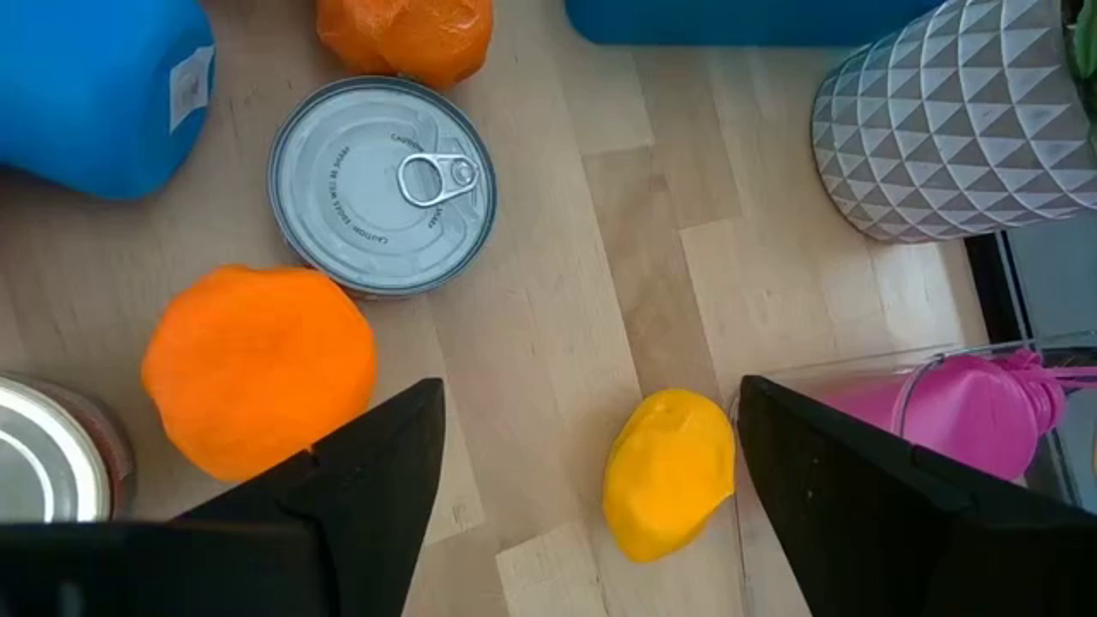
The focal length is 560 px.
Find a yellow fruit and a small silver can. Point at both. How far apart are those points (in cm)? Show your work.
Yellow fruit: pixel (669, 487), depth: about 23.7 cm
Small silver can: pixel (383, 189), depth: about 21.6 cm
Difference in the image plane: about 16.9 cm
Depth difference = 23.7 - 21.6 = 2.1 cm
Distance = sqrt(difference in the image plane^2 + depth difference^2) = sqrt(16.9^2 + 2.1^2) = 17.0 cm
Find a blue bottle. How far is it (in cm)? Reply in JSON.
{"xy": [108, 59], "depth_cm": 15.4}
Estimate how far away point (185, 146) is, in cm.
20.2
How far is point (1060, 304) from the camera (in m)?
0.409
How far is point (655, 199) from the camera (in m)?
0.302
